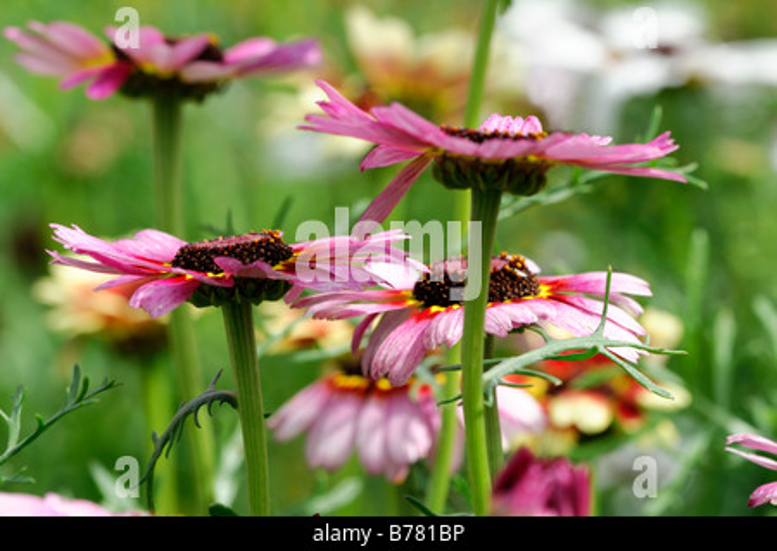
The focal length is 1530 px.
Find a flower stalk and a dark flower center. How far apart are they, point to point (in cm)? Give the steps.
Flower stalk: at (180, 318), depth ≈ 34.6 cm
Dark flower center: at (454, 282), depth ≈ 24.8 cm
Gap across the image ≈ 5.9 cm
Depth gap = 34.6 − 24.8 = 9.8 cm
Total distance = √(gap across the image² + depth gap²) = √(5.9² + 9.8²) = 11.4 cm
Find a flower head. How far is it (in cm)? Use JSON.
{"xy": [477, 151], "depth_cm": 21.2}
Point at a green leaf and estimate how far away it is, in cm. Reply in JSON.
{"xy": [178, 429], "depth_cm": 24.2}
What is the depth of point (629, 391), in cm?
40.3
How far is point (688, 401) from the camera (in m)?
0.40
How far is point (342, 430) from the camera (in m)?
0.37
